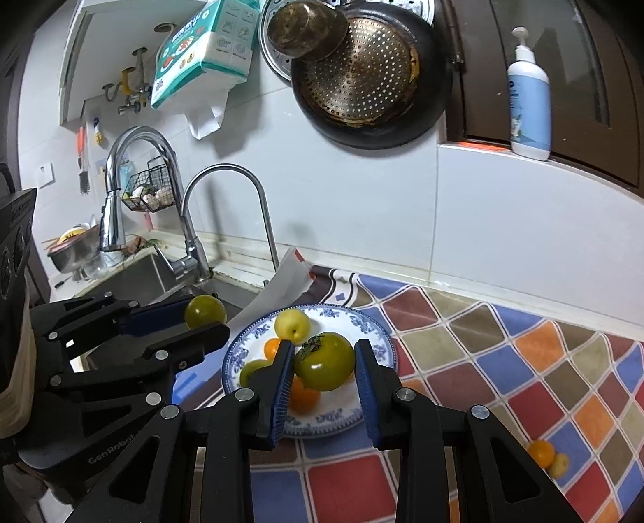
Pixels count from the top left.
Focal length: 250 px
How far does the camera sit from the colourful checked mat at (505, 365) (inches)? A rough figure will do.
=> Roughly 10in.
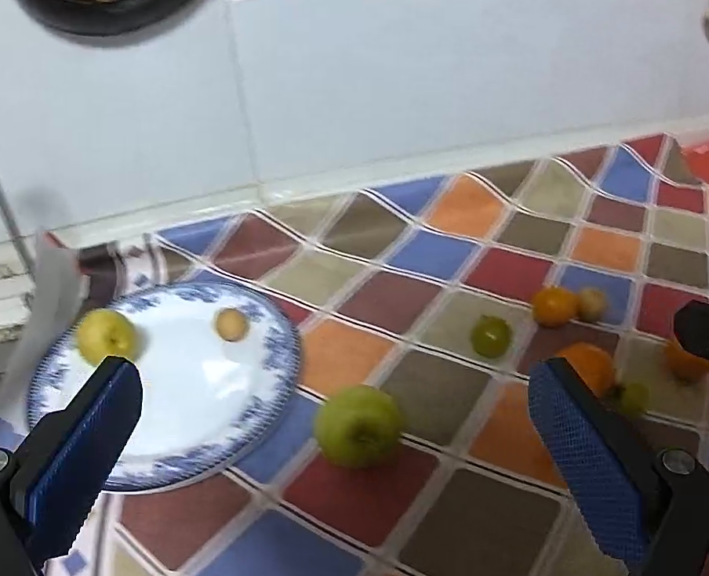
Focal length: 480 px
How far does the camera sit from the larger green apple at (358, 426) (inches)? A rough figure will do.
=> Roughly 10in.
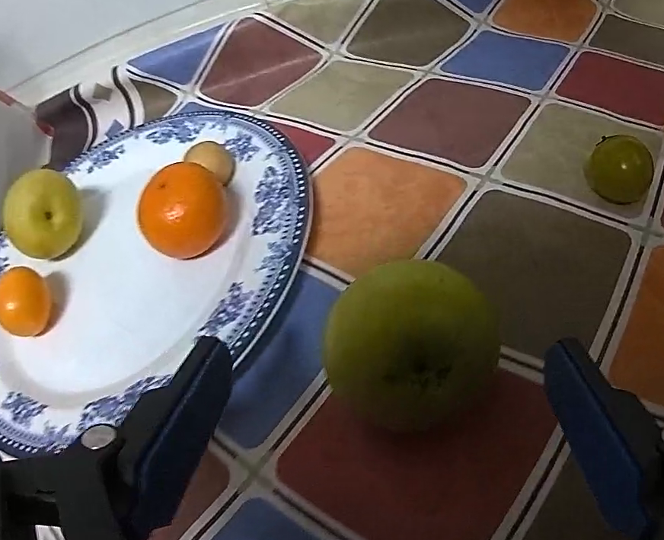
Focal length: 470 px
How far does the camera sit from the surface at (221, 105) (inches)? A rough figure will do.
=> Roughly 12in.
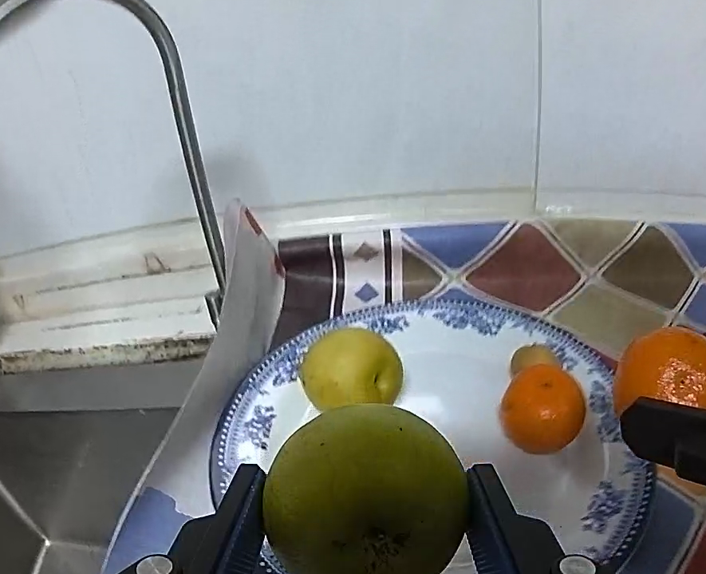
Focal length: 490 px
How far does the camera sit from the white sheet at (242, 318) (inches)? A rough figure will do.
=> Roughly 11in.
